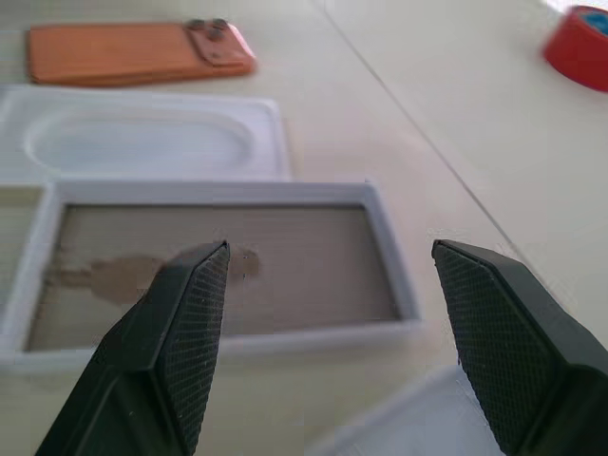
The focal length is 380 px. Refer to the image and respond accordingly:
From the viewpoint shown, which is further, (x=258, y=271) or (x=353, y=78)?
(x=353, y=78)

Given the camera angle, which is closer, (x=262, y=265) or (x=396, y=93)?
(x=262, y=265)

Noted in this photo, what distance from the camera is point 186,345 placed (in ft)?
0.22

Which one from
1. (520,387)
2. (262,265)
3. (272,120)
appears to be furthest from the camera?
(272,120)

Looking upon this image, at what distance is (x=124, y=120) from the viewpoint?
0.26 meters

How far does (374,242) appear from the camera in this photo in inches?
9.01

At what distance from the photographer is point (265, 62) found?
348 millimetres

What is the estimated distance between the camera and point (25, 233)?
0.19 m

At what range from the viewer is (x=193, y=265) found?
0.08 m

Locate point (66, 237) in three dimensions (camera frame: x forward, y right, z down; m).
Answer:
(0.194, -0.122, 0.005)

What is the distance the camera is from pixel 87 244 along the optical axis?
0.20 meters

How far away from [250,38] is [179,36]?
7.4 cm

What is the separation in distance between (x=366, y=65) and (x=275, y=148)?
17.4 cm

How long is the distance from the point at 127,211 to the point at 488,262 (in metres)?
0.20

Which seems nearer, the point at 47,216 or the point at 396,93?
the point at 47,216

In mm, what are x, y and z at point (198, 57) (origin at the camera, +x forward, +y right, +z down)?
(312, -85, -143)

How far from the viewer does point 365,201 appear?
0.25 m

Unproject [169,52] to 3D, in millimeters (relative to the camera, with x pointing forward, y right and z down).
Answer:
(311, -108, -147)

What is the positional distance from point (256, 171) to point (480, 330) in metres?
0.20

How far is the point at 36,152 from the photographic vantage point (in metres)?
0.23

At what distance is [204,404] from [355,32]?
1.441ft

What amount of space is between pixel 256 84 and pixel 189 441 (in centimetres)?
30.3

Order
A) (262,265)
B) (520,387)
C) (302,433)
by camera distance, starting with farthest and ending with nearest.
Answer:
(262,265) → (302,433) → (520,387)
